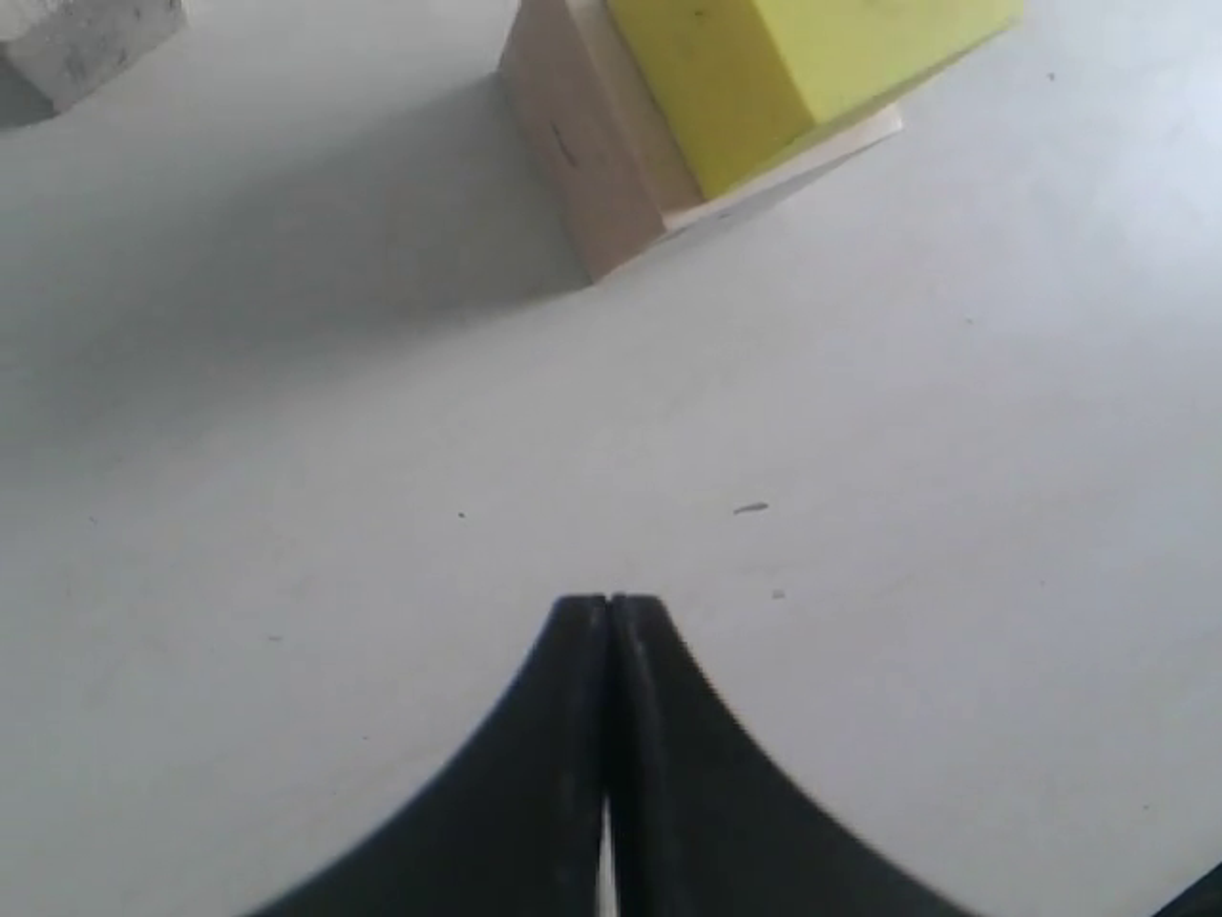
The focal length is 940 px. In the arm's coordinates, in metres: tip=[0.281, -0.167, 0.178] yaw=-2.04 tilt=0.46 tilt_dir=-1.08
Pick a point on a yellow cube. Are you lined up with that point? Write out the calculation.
Yellow cube: pixel (753, 81)
Going straight down, the gripper lands at: (448, 521)
Gap right in the image ≈ 0.051 m
Gap up in the image ≈ 0.104 m
Image right, in the arm's axes = (cos(yaw), sin(yaw)) = (cos(-2.04), sin(-2.04)) = (-0.452, -0.892)
Image up, in the arm's axes = (-sin(yaw), cos(yaw)) = (0.892, -0.452)
Move = gap right × image right + gap up × image up = 0.051 × (-0.452, -0.892) + 0.104 × (0.892, -0.452) = (0.070, -0.092) m
Goal = tip + move = (0.281, -0.167) + (0.070, -0.092) = (0.351, -0.259) m
Length of the move = √(0.070² + (-0.092)²) = 0.116 m
Lined up (within 0.02 m)? 0.116 ≥ 0.02, so no
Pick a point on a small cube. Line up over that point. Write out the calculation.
Small cube: pixel (69, 46)
Going straight down, the gripper lands at: (448, 521)
Gap right in the image ≈ -0.105 m
Gap up in the image ≈ 0.135 m
Image right, in the arm's axes = (cos(yaw), sin(yaw)) = (cos(-2.04), sin(-2.04)) = (-0.452, -0.892)
Image up, in the arm's axes = (-sin(yaw), cos(yaw)) = (0.892, -0.452)
Move = gap right × image right + gap up × image up = -0.105 × (-0.452, -0.892) + 0.135 × (0.892, -0.452) = (0.168, 0.033) m
Goal = tip + move = (0.281, -0.167) + (0.168, 0.033) = (0.449, -0.134) m
Length of the move = √(0.168² + 0.033²) = 0.171 m
Lined up already (within 0.02 m)? 0.171 ≥ 0.02, so no
